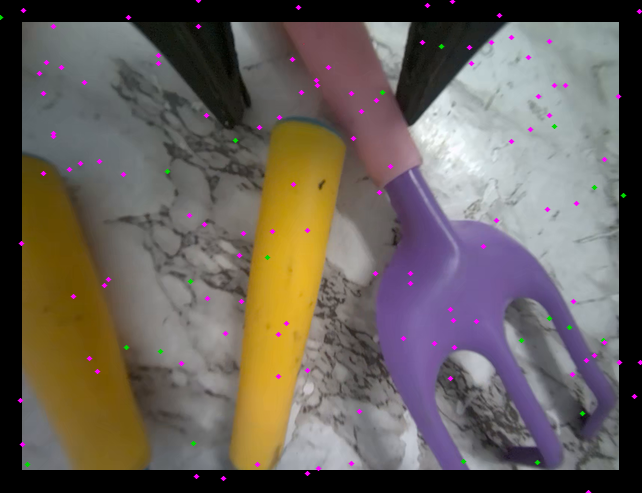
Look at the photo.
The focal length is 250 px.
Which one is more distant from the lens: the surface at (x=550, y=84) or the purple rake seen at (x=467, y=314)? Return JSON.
{"answer": "surface at (x=550, y=84)"}

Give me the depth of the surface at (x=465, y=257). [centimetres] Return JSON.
{"answer_cm": 8.1}

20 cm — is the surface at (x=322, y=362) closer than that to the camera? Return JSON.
{"answer": true}

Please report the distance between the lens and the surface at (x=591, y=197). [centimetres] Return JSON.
{"answer_cm": 10.9}

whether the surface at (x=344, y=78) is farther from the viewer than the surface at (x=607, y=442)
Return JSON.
{"answer": false}

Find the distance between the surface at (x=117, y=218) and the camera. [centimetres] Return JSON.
{"answer_cm": 9.7}

